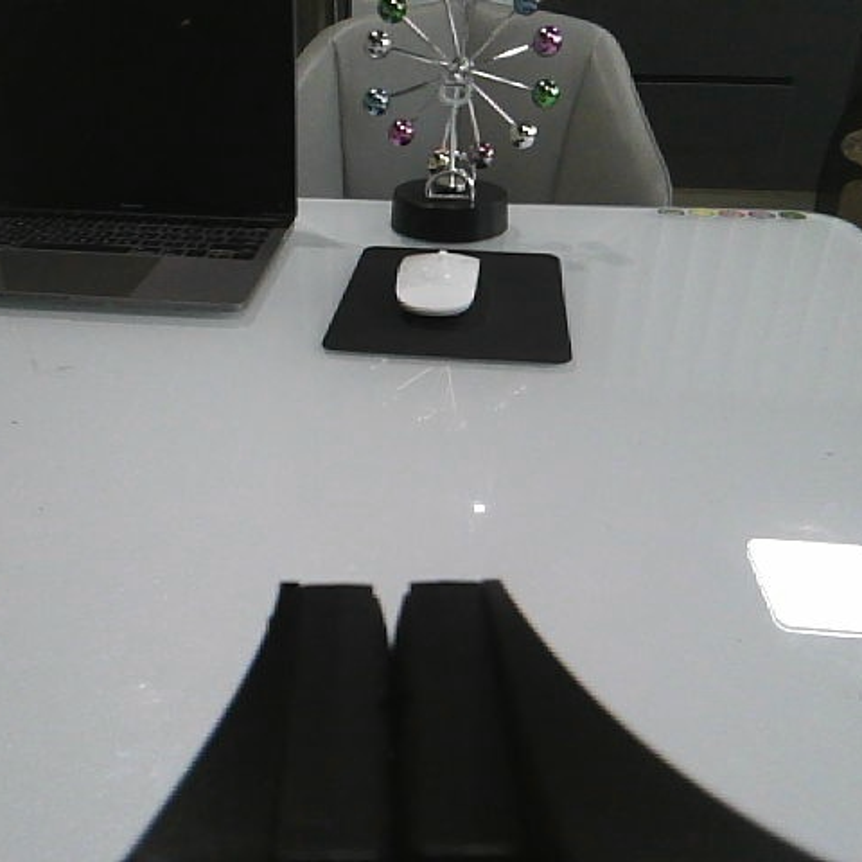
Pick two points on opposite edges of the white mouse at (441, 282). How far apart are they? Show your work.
Real size ≈ 5.7 cm
Opposite edges: (395, 282), (476, 282)
Size in the image = 476 − 395 = 81 px
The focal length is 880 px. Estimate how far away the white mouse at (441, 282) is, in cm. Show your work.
Depth = focal length × real size ÷ size in the image = 880 × 5.7 ÷ 81 = 61.9 cm
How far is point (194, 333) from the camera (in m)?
0.60
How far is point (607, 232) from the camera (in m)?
0.80
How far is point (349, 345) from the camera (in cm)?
58.3
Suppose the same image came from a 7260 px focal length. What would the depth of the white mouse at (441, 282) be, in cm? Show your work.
Depth = focal length × real size ÷ size in the image = 7260 × 5.7 ÷ 81 = 510.9 cm
